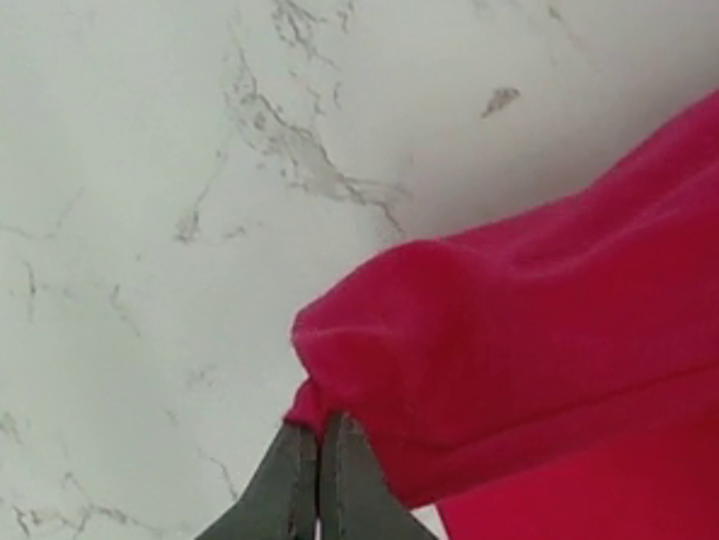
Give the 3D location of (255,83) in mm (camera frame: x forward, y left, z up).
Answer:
(304, 33, 59)

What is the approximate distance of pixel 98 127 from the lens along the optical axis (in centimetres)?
33.0

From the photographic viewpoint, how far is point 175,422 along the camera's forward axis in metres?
0.319

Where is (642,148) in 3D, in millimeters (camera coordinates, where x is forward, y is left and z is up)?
(229, -67, 28)

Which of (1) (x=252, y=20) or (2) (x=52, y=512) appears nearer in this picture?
(1) (x=252, y=20)

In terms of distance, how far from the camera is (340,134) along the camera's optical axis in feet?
0.959

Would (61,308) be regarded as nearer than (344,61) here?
No

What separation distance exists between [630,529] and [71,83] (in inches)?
9.35

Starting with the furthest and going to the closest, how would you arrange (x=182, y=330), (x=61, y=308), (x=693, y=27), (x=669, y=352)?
(x=61, y=308) → (x=182, y=330) → (x=693, y=27) → (x=669, y=352)

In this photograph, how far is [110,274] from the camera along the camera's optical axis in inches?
12.95

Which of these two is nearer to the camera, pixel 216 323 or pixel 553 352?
pixel 553 352

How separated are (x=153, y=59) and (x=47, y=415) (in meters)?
0.133

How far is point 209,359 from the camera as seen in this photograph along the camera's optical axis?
313 mm

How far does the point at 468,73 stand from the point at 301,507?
193 mm

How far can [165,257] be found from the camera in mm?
319

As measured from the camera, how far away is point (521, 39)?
26.9 cm

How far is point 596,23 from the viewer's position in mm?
261

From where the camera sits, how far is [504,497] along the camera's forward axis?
22.3 centimetres

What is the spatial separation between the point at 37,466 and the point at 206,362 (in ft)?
0.283

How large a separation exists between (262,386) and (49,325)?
0.090 m

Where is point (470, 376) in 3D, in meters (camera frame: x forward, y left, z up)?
(0.166, -0.019, -0.019)

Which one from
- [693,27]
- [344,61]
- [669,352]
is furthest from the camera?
[344,61]

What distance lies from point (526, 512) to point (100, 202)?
0.187 meters
